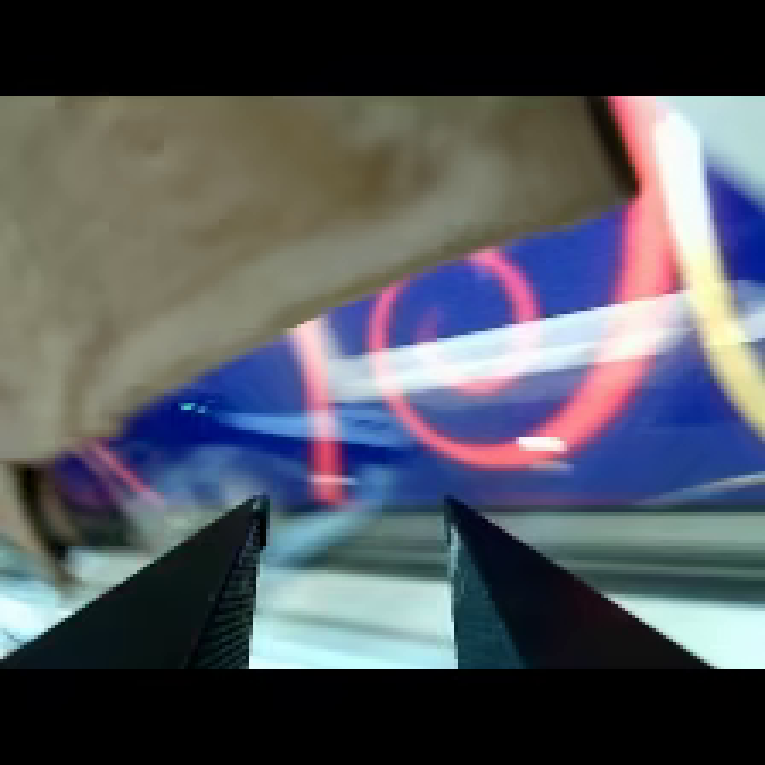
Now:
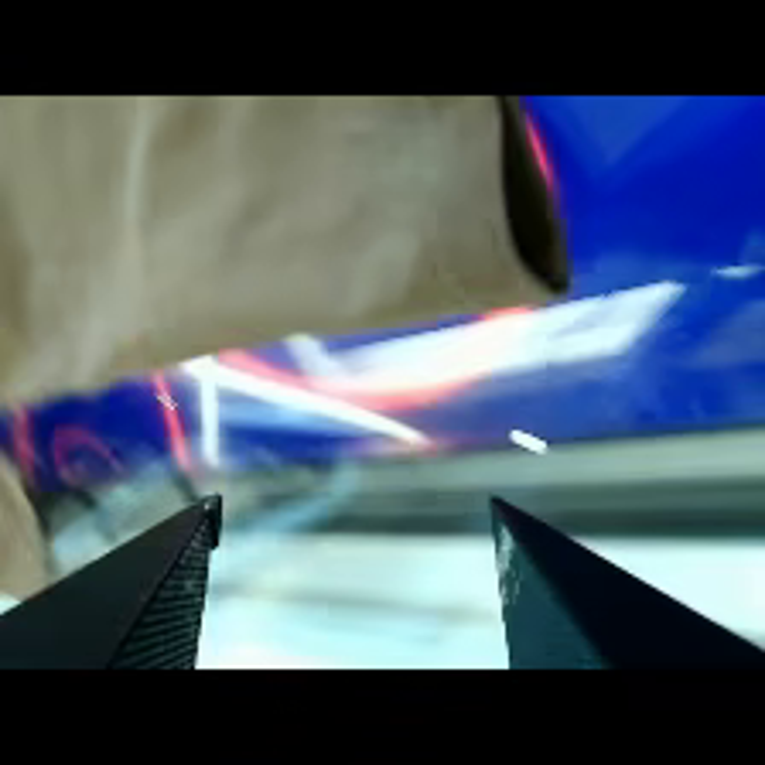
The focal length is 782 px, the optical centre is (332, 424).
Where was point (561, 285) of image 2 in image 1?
moved
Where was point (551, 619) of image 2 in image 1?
on the gripper
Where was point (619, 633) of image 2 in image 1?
on the gripper
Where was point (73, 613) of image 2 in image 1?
on the gripper
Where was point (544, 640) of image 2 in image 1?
on the gripper
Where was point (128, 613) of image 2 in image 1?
on the gripper
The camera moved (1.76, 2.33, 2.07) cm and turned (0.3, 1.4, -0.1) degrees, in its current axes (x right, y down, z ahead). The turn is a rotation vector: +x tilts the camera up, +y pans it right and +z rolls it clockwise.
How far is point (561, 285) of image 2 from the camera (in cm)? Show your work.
Same point in image 1: it moved, so can't triangulate
Depth ≈ 20.7 cm
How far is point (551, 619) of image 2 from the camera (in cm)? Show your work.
Same point in image 1: it moves with the camera, so can't triangulate
Depth ≈ 13.0 cm
